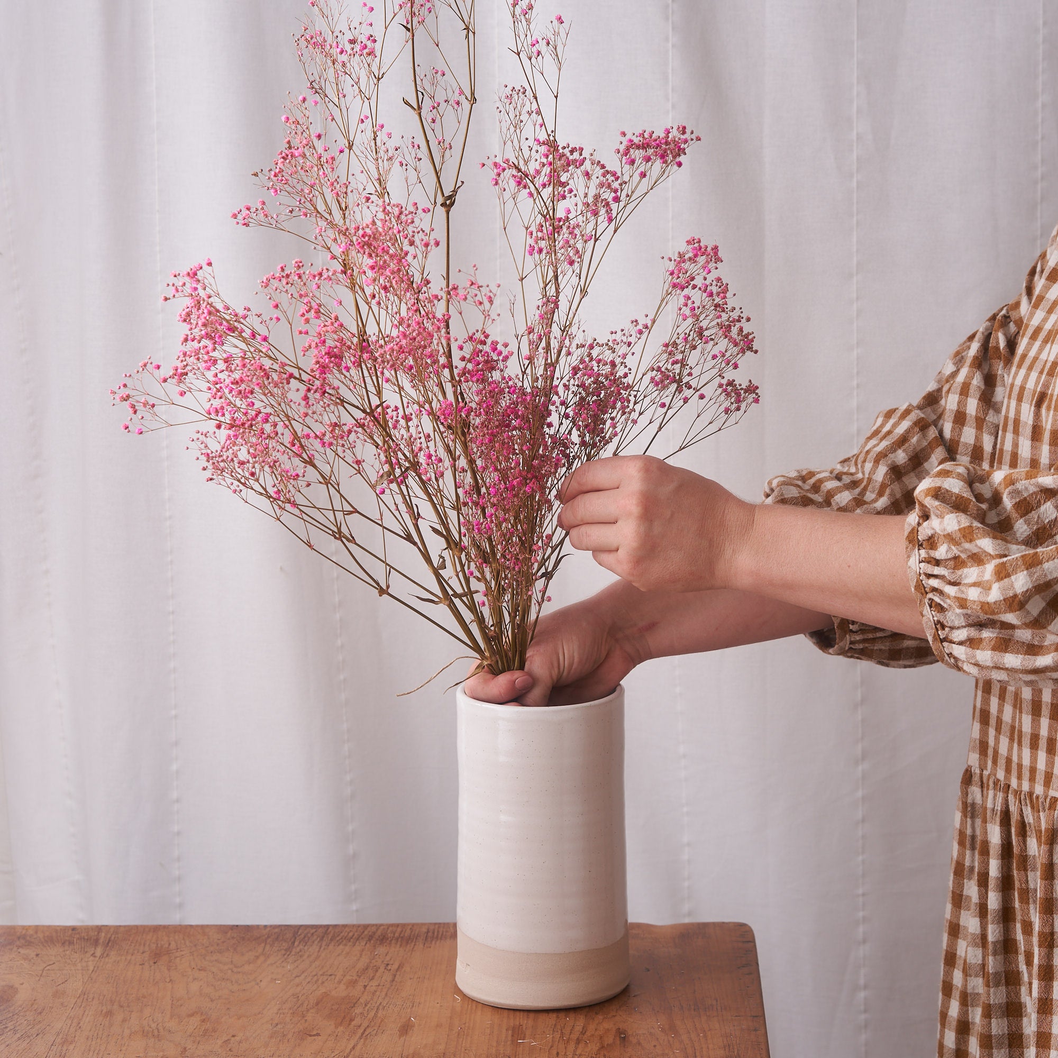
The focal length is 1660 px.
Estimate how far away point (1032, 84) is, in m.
1.524
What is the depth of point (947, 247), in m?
1.558
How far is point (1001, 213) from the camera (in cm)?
154.8
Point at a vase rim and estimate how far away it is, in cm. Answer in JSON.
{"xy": [549, 709], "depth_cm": 106.4}
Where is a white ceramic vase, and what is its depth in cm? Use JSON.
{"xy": [541, 855], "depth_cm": 107.3}
